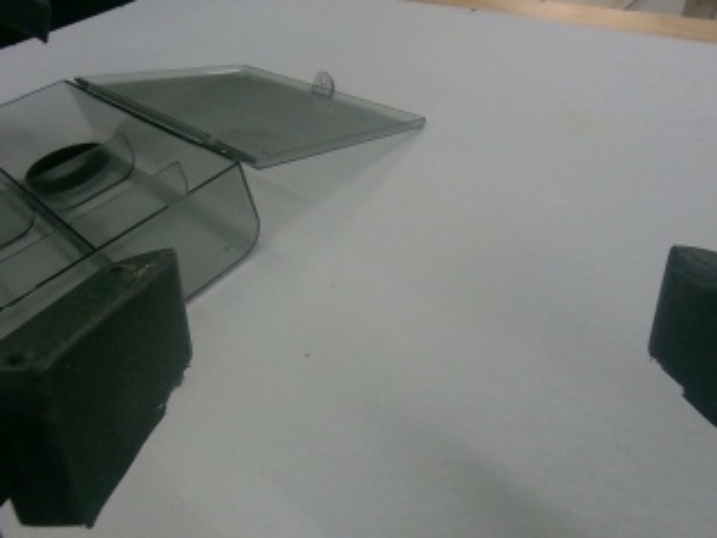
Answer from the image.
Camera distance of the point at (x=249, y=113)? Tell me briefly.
The depth of the point at (x=249, y=113) is 33.2 cm.
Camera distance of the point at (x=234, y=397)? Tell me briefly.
The depth of the point at (x=234, y=397) is 17.5 cm.
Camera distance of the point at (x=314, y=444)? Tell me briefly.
The depth of the point at (x=314, y=444) is 15.8 cm.
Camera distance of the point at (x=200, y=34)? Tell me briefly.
The depth of the point at (x=200, y=34) is 46.2 cm.
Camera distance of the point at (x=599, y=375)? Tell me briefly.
The depth of the point at (x=599, y=375) is 16.0 cm.
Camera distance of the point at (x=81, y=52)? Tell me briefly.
The depth of the point at (x=81, y=52) is 46.8 cm.
